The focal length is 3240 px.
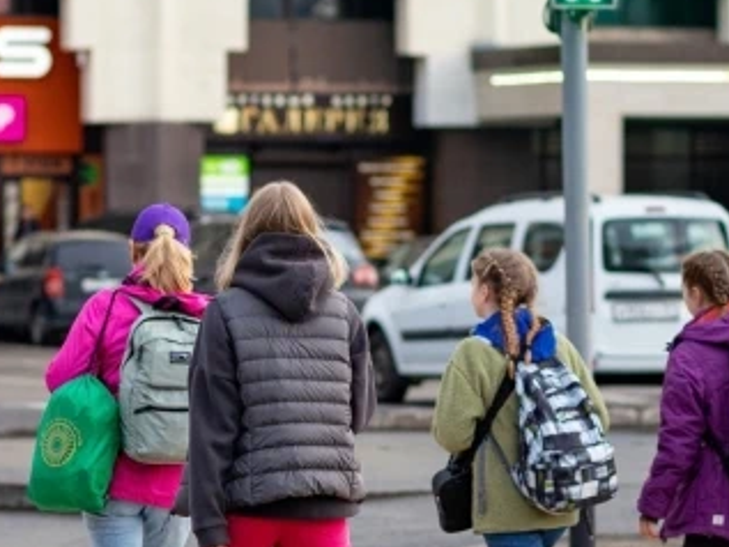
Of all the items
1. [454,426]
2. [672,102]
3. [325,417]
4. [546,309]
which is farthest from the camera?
[672,102]

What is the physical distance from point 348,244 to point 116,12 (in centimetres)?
1428

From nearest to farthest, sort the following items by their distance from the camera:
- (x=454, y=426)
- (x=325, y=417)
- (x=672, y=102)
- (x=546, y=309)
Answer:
(x=325, y=417) < (x=454, y=426) < (x=546, y=309) < (x=672, y=102)

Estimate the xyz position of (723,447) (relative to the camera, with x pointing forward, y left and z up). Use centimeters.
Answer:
(1064, -118, -57)

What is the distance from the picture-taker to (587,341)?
1555 centimetres

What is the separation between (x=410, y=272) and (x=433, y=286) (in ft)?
1.75

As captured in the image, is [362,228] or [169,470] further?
[362,228]

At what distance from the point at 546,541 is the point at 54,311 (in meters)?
30.9

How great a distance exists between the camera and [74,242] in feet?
137

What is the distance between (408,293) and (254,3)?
88.0ft

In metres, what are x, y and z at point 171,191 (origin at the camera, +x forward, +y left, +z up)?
(52.81, 3.15, 1.33)

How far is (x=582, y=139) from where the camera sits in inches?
594

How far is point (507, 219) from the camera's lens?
28698 mm

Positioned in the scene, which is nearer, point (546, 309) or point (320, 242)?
point (320, 242)

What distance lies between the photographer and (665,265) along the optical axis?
93.8ft

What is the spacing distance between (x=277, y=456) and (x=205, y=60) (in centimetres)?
4456

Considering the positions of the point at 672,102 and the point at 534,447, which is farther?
the point at 672,102

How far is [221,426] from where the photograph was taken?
339 inches

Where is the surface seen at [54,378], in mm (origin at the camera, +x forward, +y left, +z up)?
(9823, 943, -318)

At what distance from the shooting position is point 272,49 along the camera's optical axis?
5482 centimetres

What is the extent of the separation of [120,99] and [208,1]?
2162 mm

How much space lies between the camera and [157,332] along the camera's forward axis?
971 centimetres

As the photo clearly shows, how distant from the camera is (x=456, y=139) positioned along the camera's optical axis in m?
55.4
